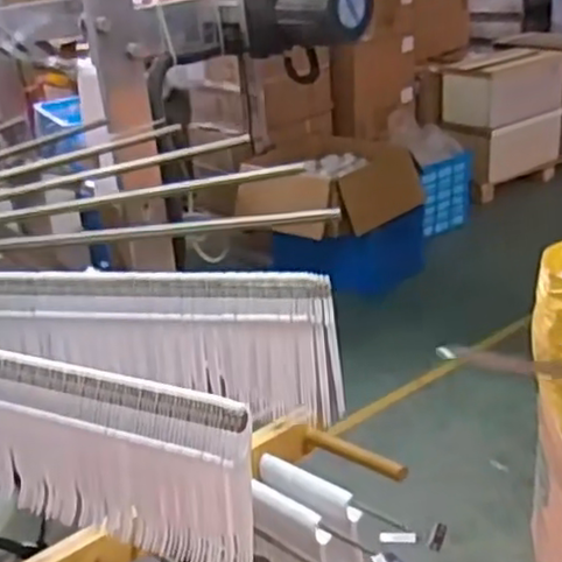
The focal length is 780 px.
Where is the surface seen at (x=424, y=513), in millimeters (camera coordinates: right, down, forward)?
(382, 621, 2068)

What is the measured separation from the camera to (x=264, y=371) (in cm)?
37.8

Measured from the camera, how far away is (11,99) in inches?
48.06

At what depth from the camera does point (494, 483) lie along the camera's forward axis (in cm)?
221.5

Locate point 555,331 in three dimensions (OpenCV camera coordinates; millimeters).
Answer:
(501, 94, 1447)

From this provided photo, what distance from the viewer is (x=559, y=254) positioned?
1.635 meters

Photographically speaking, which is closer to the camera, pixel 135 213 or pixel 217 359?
pixel 217 359

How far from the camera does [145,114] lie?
2.716ft

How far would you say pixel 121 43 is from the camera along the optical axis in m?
0.794

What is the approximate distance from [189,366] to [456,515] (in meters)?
1.840

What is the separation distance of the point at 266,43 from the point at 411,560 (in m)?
1.482

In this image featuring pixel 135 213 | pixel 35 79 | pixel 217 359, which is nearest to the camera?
pixel 217 359

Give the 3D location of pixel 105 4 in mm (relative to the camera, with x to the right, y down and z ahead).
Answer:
(-174, -273, 774)

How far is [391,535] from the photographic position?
203.4 centimetres

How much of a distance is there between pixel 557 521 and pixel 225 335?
1.377m

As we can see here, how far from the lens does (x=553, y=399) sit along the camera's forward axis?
1.494 meters

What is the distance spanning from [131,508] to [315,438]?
0.969 ft

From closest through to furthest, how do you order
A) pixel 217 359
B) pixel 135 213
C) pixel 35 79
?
pixel 217 359 → pixel 135 213 → pixel 35 79

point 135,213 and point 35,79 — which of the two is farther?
point 35,79

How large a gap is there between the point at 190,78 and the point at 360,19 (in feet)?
1.044

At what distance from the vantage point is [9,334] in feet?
1.352
